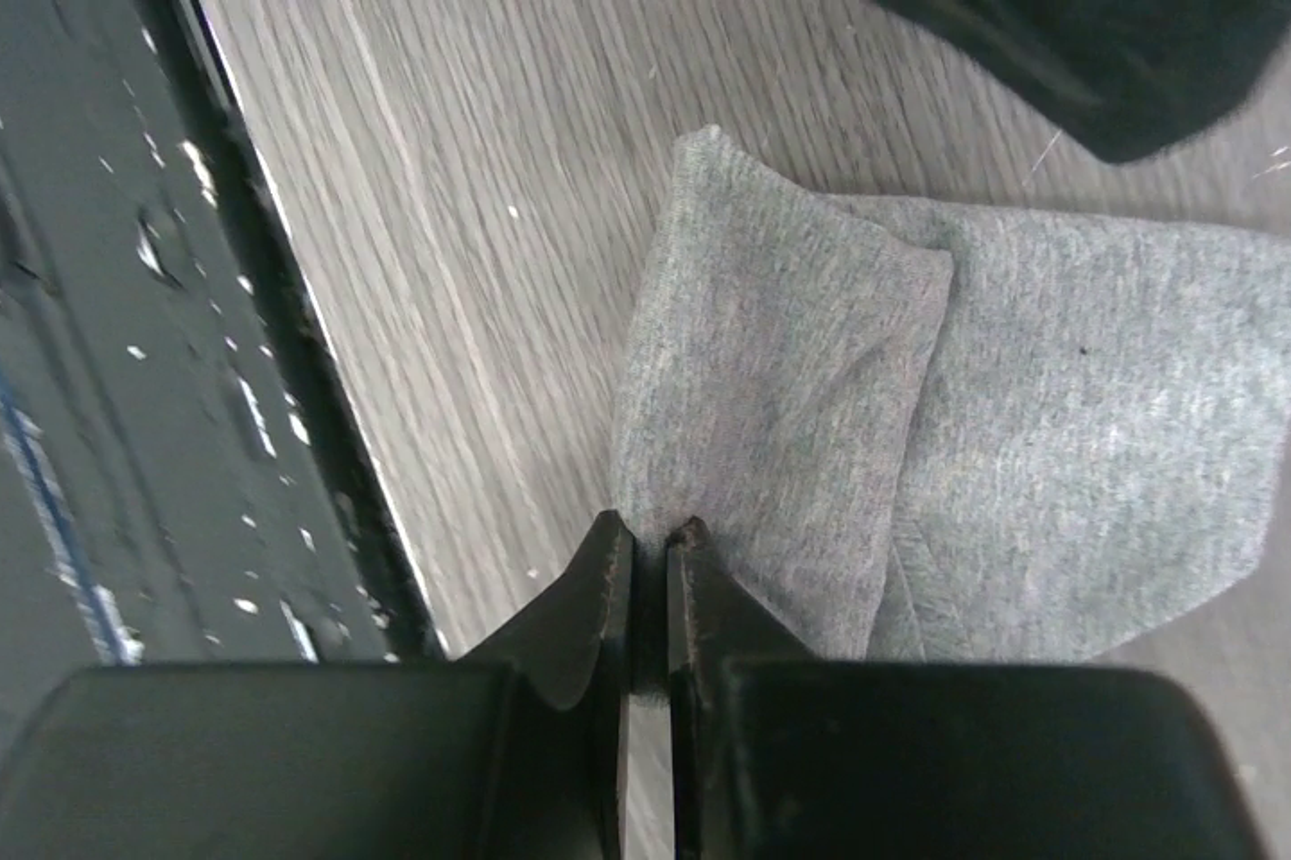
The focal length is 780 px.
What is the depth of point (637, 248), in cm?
15.8
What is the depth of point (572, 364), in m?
0.162
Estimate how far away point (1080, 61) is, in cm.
6.6
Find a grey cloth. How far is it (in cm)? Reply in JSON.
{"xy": [960, 395], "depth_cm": 15.3}
